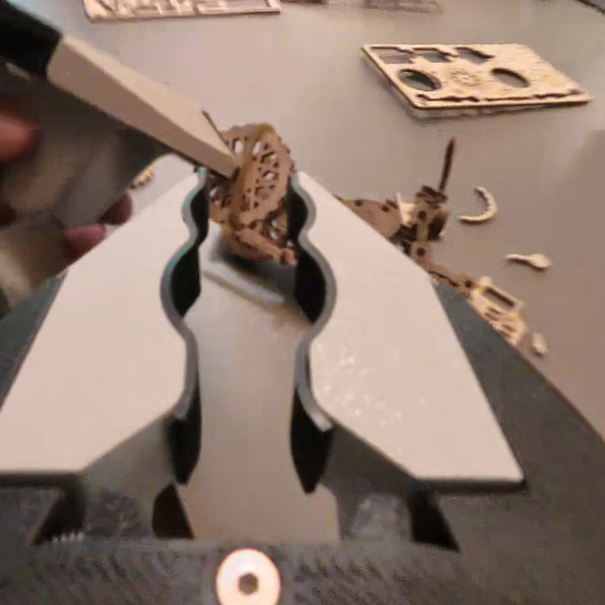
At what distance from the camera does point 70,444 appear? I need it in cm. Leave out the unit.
6.7

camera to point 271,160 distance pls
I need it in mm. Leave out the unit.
154

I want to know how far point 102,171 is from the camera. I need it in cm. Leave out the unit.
17.7

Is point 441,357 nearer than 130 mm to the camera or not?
Yes

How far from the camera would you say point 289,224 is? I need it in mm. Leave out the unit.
130

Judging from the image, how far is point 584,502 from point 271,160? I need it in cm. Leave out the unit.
11.6

